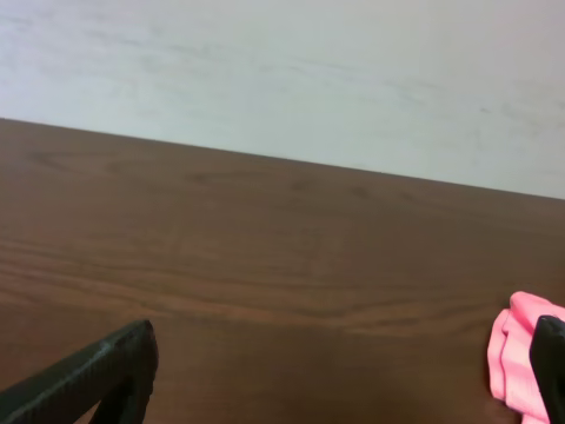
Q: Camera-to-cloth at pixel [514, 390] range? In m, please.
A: 0.280
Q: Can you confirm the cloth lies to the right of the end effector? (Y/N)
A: Y.
